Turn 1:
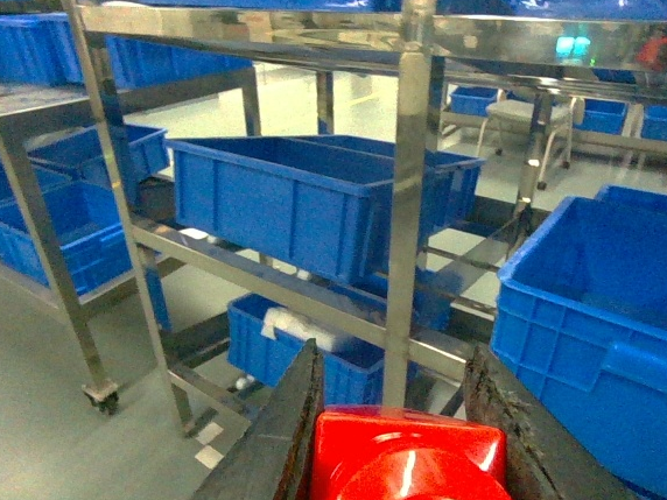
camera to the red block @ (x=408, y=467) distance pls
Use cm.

Somewhere near 6.9 cm.

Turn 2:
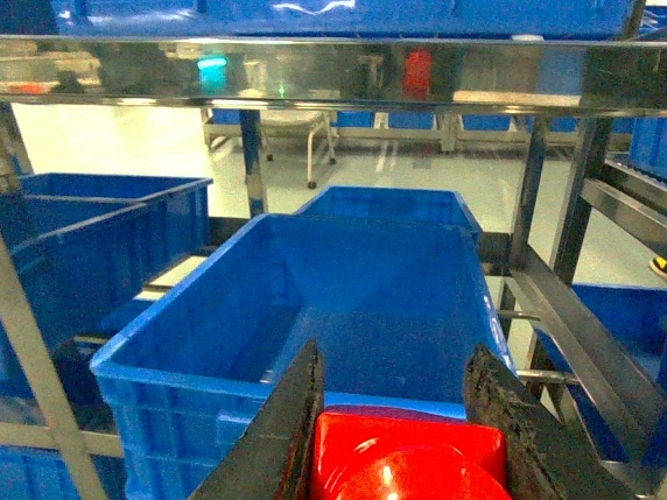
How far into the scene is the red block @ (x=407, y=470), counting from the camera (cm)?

About 6.7 cm.

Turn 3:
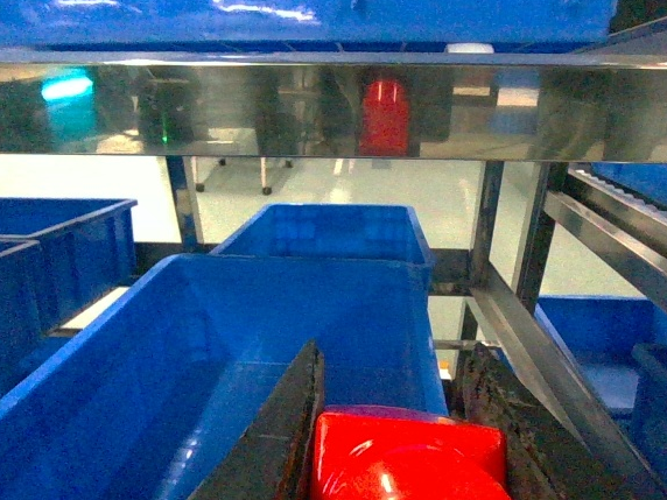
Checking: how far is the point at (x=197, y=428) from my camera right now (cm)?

It's about 55.0 cm away.

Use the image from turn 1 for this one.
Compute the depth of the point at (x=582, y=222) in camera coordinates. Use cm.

Approximately 74.3 cm.

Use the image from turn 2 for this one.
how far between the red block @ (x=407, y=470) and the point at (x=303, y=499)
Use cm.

approx 1.9 cm

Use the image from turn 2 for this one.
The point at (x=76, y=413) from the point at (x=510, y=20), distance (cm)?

Estimated: 58.8 cm.

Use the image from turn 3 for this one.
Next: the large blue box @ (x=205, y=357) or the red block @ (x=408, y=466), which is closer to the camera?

The red block is closer to the camera.

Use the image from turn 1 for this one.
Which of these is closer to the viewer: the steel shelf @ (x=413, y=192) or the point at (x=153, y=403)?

That would be the steel shelf @ (x=413, y=192).

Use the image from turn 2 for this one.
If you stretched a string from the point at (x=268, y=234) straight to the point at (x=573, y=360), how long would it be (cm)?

I get 51.8 cm.

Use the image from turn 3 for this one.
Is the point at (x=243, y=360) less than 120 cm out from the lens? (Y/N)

Y

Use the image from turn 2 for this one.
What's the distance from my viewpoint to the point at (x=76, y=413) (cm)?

The depth is 54.3 cm.

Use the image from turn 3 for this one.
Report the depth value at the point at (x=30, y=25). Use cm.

Its depth is about 23.9 cm.

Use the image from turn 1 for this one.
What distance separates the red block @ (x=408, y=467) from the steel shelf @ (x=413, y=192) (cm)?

Approximately 50.4 cm.

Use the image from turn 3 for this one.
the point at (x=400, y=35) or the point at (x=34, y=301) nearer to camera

It looks like the point at (x=400, y=35) is nearer.

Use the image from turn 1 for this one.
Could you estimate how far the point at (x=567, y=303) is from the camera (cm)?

39.8 cm.

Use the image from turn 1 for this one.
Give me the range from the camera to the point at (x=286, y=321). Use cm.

Approximately 106.8 cm.

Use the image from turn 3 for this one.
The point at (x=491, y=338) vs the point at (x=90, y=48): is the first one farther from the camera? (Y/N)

Y

